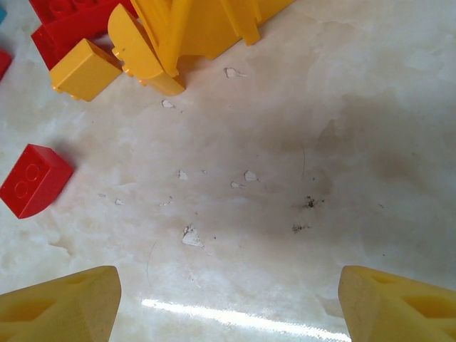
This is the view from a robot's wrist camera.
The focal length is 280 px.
**If the wrist camera were remounted upside down, on which side of the gripper would the yellow lego at (84, 69) show up in its photos, left or right?**
right

**To get the red lego at (31, 180) out of the picture by the longest sideways route, do I slide it left or right?**
right

**Suppose two copies of the red lego at (31, 180) slid sideways at the same speed in opposite directions. Which way, right or left, is the one that exits the photo last going?**
right

**Measuring sideways from the yellow lego at (84, 69), which edge of the frame, right or left, could a ruler reach only in the longest distance?**
right

